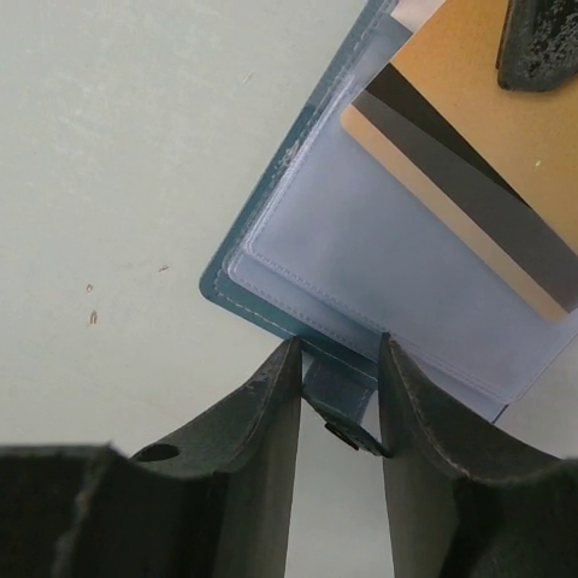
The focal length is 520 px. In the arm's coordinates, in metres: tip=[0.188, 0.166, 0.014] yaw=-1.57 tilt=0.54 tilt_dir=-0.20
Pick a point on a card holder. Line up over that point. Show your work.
Card holder: at (341, 265)
Going straight down, the gripper lands at: (338, 346)
Error right in the image ~ 0.001 m
Error up in the image ~ 0.025 m
Image right, in the arm's axes = (cos(yaw), sin(yaw)) = (cos(-1.57), sin(-1.57)) = (0.001, -1.000)
Image up, in the arm's axes = (-sin(yaw), cos(yaw)) = (1.000, 0.001)
Move = error right * image right + error up * image up = 0.001 * (0.001, -1.000) + 0.025 * (1.000, 0.001) = (0.025, -0.001) m
Goal = tip + move = (0.188, 0.166) + (0.025, -0.001) = (0.213, 0.165) m
Distance to move = sqrt(0.025**2 + (-0.001)**2) = 0.025 m
Lined up to begin with (within 0.02 m)? 0.025 >= 0.02, so no
